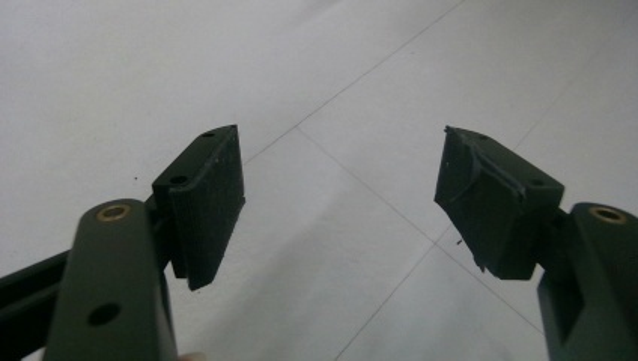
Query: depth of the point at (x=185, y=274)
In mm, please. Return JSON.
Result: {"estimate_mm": 82}
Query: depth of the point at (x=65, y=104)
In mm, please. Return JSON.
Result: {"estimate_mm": 183}
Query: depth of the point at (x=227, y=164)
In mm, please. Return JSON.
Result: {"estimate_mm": 95}
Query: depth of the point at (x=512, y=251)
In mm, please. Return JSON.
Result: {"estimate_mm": 78}
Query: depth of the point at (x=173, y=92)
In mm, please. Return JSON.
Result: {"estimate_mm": 189}
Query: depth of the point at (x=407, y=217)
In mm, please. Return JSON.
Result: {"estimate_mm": 151}
